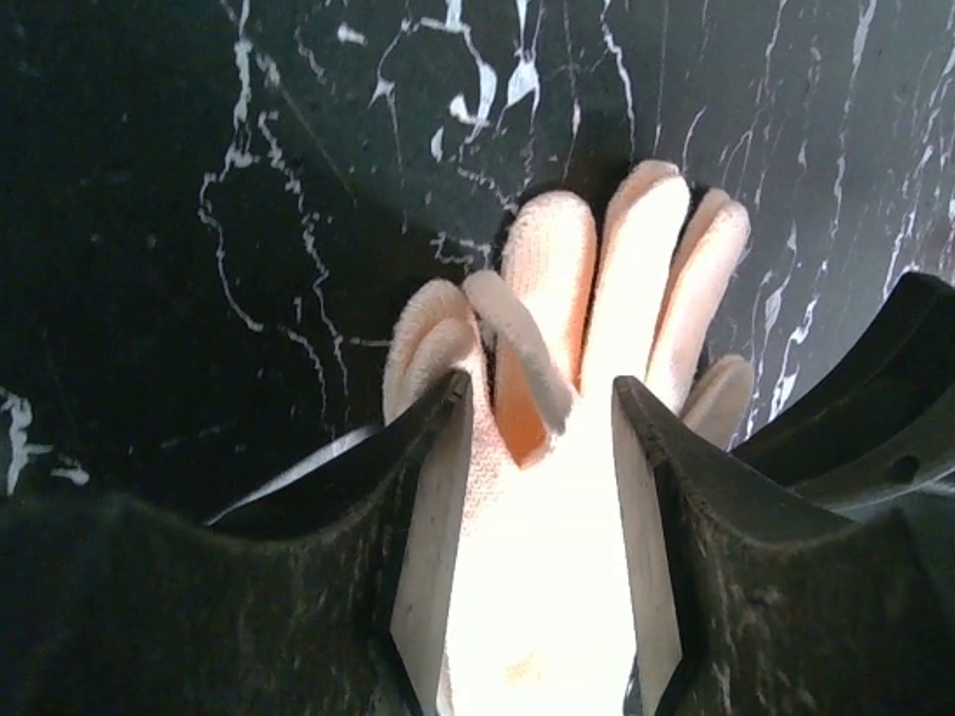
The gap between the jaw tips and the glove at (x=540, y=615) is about 3 inches.
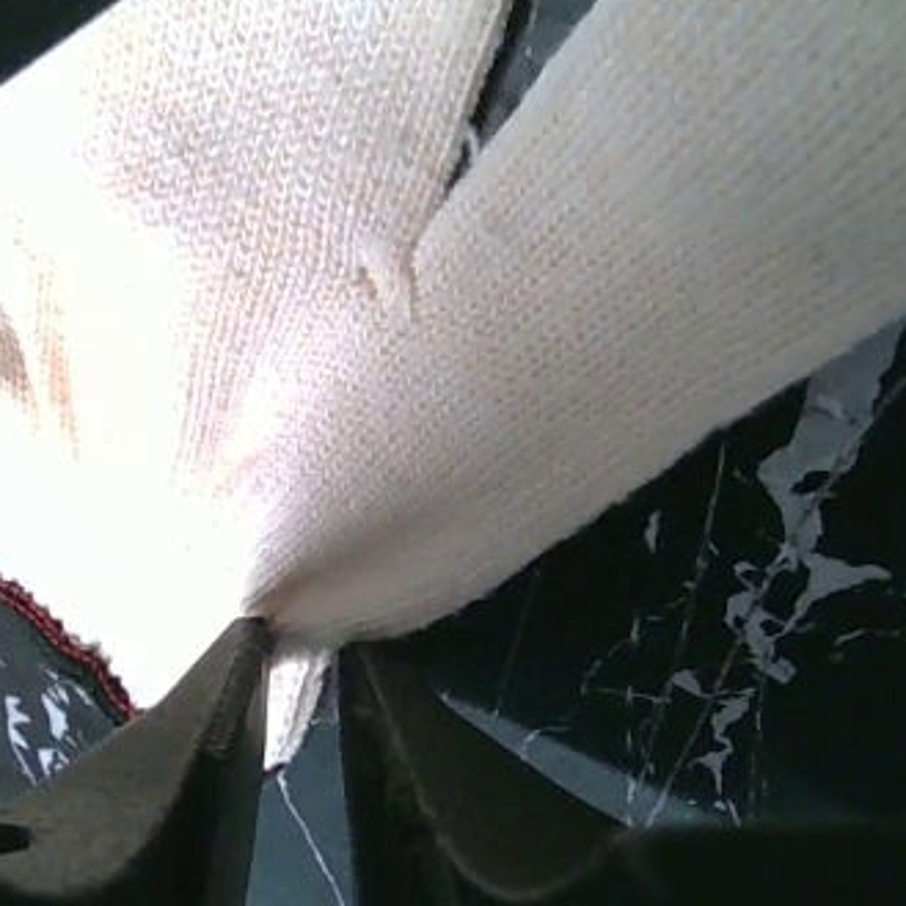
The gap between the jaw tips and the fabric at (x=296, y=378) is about 2 inches.
